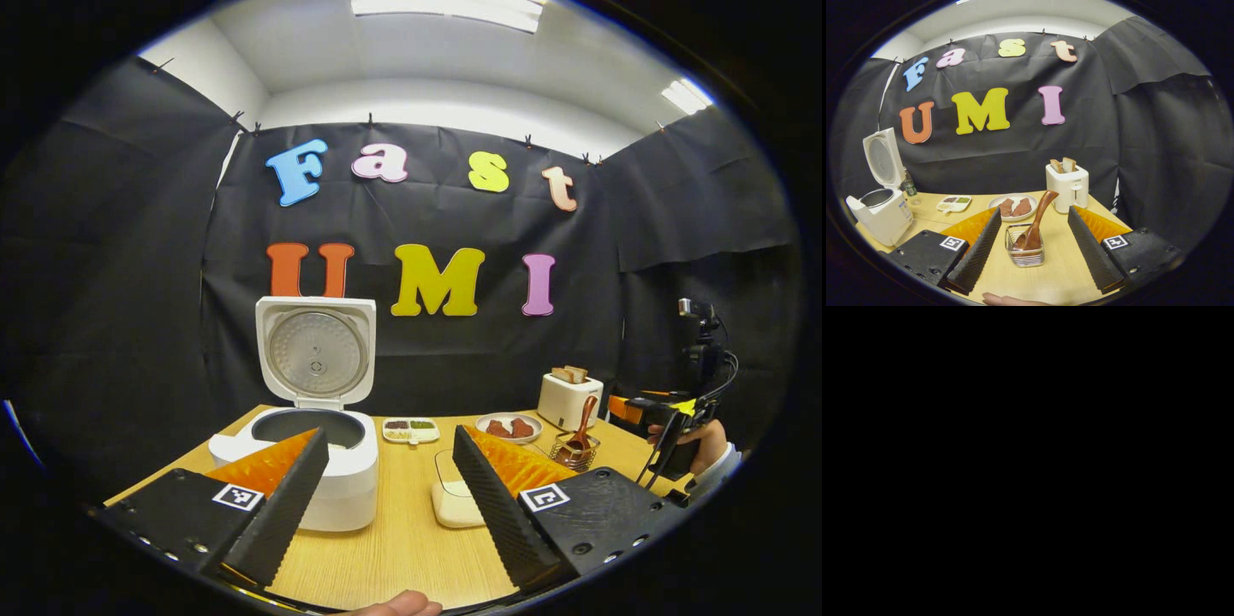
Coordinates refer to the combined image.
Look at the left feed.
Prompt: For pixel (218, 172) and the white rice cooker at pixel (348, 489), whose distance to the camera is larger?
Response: Pixel (218, 172).

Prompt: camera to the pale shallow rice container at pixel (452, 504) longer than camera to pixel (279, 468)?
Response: Yep.

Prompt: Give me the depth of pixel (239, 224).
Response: 85.7 cm.

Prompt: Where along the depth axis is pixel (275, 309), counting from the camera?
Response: 46.2 cm.

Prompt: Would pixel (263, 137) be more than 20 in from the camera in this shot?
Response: Yep.

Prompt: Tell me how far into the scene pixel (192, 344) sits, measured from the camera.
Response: 74.8 cm.

